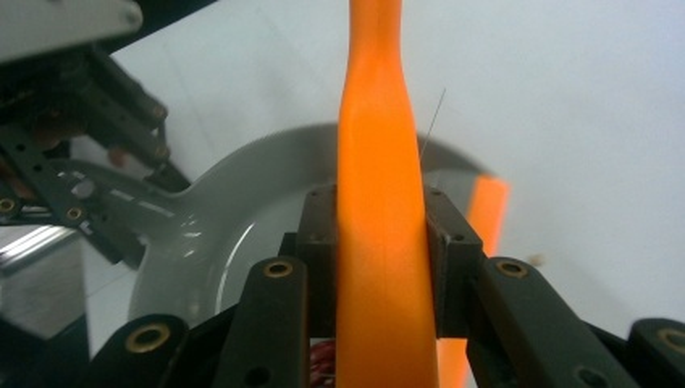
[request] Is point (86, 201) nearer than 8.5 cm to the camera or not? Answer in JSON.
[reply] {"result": false}
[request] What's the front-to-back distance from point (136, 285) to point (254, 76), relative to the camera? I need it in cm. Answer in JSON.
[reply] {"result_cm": 11.6}
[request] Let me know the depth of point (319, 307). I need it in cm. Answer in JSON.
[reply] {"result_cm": 7.8}
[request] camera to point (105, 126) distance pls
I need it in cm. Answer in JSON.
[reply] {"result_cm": 18.1}
